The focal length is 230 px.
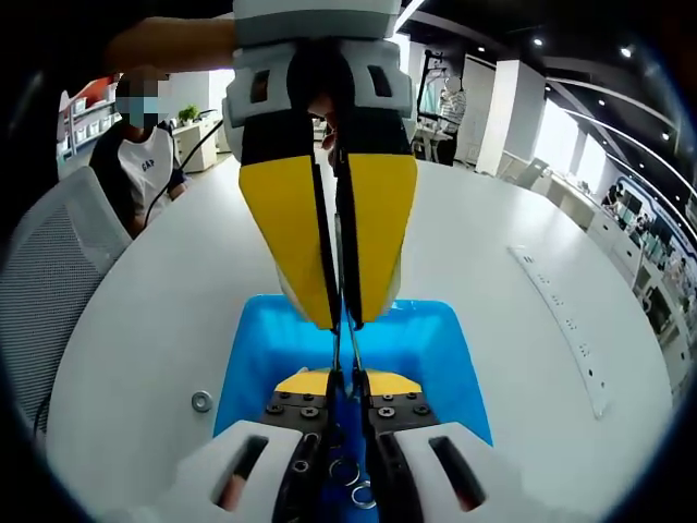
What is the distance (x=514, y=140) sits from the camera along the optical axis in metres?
2.680

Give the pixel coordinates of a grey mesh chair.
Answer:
[43,286]

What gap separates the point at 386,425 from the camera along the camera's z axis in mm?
61

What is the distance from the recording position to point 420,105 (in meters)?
1.390

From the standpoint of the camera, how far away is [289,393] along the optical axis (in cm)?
7.9

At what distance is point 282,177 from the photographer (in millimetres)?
55

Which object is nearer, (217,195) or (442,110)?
(217,195)

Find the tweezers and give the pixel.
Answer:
(337, 344)

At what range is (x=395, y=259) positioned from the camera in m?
0.060

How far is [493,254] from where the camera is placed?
27.9 cm

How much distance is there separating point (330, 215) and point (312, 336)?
0.665 feet

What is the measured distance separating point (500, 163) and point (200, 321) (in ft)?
13.558

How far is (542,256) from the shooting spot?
29.5 centimetres

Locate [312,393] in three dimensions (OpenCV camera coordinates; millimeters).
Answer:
(-15, 50, 80)

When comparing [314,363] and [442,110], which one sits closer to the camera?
[314,363]

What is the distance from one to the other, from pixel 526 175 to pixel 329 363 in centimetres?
201.1

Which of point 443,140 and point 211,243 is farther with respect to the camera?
point 443,140

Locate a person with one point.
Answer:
(139,163)

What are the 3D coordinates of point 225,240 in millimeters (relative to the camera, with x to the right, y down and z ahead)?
(-147, -31, 243)

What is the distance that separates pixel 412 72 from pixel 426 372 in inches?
168.04
